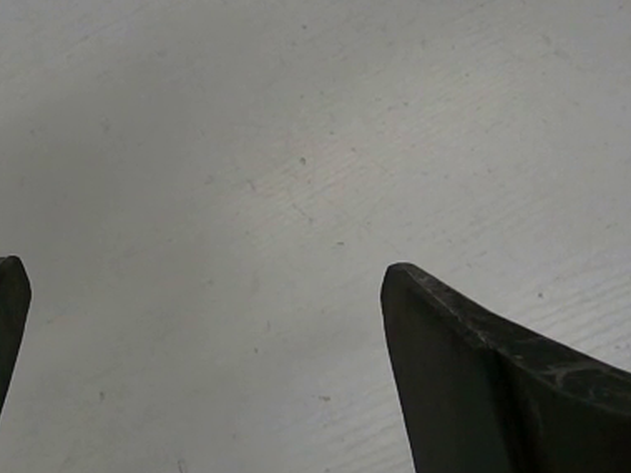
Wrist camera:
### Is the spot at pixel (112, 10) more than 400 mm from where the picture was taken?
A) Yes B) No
B) No

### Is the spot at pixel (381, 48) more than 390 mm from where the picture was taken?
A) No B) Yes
A) No

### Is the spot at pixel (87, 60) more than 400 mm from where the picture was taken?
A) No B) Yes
A) No

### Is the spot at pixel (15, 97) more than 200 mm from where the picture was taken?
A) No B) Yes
B) Yes

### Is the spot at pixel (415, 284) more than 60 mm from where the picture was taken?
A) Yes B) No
A) Yes

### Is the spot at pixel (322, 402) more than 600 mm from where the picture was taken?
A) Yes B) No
B) No

